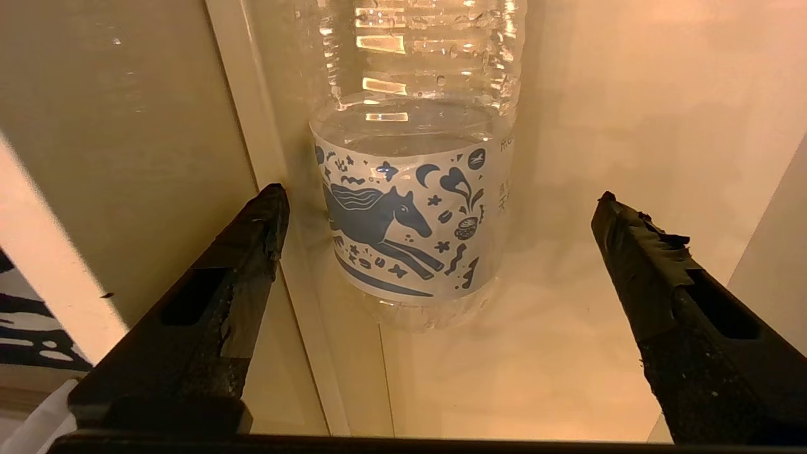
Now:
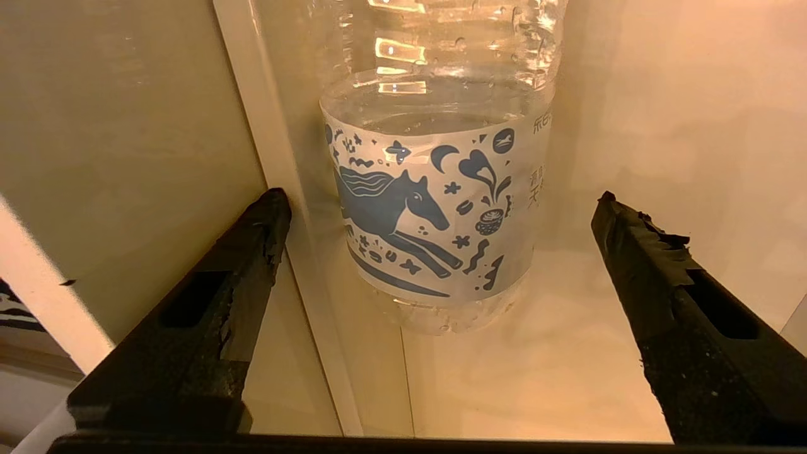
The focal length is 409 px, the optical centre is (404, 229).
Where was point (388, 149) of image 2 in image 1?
[378, 168]
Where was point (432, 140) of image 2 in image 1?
[417, 160]
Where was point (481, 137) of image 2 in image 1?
[458, 157]
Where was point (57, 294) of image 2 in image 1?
[94, 306]
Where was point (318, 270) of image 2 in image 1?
[309, 279]
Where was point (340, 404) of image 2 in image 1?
[328, 407]
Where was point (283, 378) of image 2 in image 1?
[279, 383]
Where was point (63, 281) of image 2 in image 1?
[103, 294]
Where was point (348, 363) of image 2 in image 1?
[336, 367]
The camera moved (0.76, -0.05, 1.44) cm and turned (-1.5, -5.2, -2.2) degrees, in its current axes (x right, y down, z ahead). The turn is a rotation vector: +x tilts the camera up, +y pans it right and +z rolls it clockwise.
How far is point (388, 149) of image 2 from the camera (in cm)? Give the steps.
Same point in image 1: (378, 168)
Lens distortion: small
Corrected for the turn = (378, 168) rotated by (1.5, 5.2, 2.2) degrees = (418, 157)
Shift in x = 418 - 388 = 30 px
Pixels from centre = 418 - 404 = 14 px
Depth = (focal length * move right - pixels from centre * move ahead) / shift = (409 * 0.76 - 14 * 1.44) / 30 = (310.84 - 20.16) / 30 = 290.68 / 30 = 9.7 cm
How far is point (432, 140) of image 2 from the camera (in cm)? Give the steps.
Same point in image 1: (417, 160)
Lens distortion: small
Corrected for the turn = (417, 160) rotated by (1.5, 5.2, 2.2) degrees = (457, 150)
Shift in x = 457 - 432 = 25 px
Pixels from centre = 457 - 404 = 53 px
Depth = (focal length * move right - pixels from centre * move ahead) / shift = (409 * 0.76 - 53 * 1.44) / 25 = (310.84 - 76.32) / 25 = 234.52 / 25 = 9.4 cm
